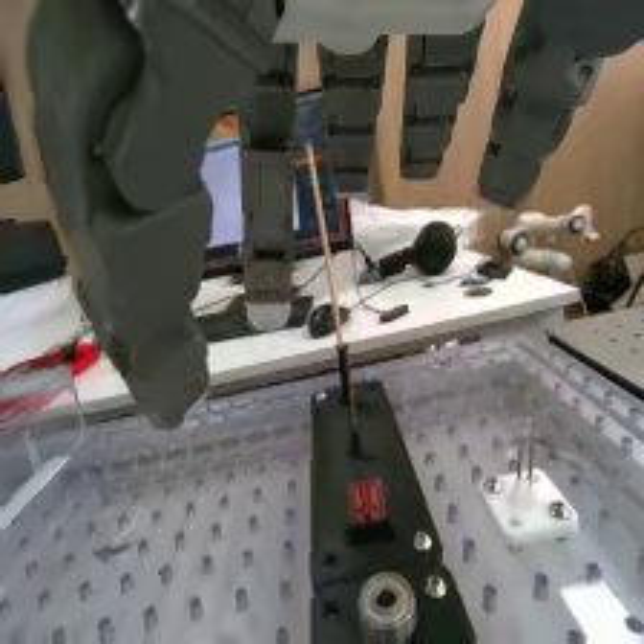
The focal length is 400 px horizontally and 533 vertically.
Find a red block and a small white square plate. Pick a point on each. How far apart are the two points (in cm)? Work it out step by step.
Red block: at (366, 501), depth ~ 21.6 cm
Small white square plate: at (527, 504), depth ~ 21.2 cm
Difference across the image ~ 8.7 cm
Depth difference = 21.6 - 21.2 = 0.4 cm
Total distance = sqrt(difference across the image**2 + depth difference**2) = sqrt(8.7**2 + 0.4**2) = 8.7 cm
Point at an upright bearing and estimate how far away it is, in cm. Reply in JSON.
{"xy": [386, 605], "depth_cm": 16.6}
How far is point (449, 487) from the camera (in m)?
0.247
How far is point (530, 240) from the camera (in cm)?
236.3
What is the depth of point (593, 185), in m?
2.518
